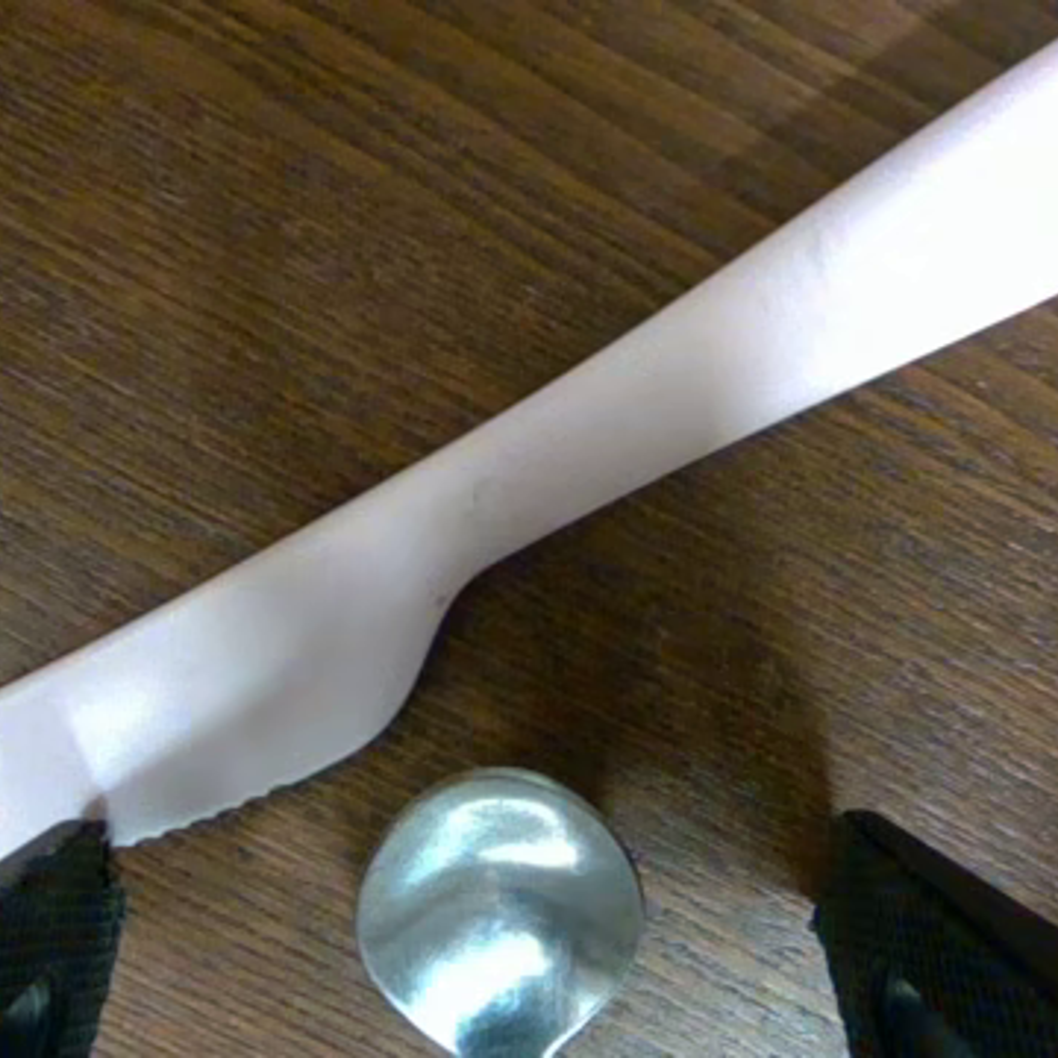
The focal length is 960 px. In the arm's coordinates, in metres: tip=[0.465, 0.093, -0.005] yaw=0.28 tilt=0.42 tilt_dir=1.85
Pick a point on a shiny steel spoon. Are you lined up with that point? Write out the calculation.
Shiny steel spoon: at (504, 897)
Spot straight below the gripper: (469, 868)
Offset right in the picture ≈ 0.003 m
Offset up in the picture ≈ -0.002 m
Picture right, in the arm's axes = (cos(yaw), sin(yaw)) = (cos(0.28), sin(0.28)) = (0.961, 0.276)
Picture up, in the arm's axes = (-sin(yaw), cos(yaw)) = (-0.276, 0.961)
Move = offset right × picture right + offset up × picture up = 0.003 × (0.961, 0.276) + (-0.002) × (-0.276, 0.961) = (0.003, -0.001) m
New position = tip + move = (0.465, 0.093) + (0.003, -0.001) = (0.468, 0.092) m
Distance to move = √(0.003² + (-0.001)²) = 0.003 m
Lined up (within 0.02 m)? 0.003 < 0.02, so yes
